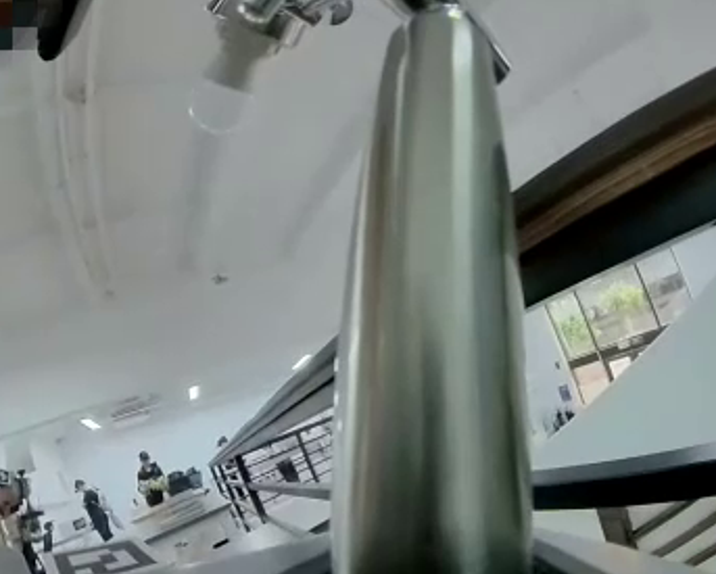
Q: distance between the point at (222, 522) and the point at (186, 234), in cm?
330.7 centimetres
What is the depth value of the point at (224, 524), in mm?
1231 millimetres
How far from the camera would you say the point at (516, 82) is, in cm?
295.3 centimetres
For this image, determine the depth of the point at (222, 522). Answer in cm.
123.2 centimetres
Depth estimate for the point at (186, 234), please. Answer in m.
3.783 metres
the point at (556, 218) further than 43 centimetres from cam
no
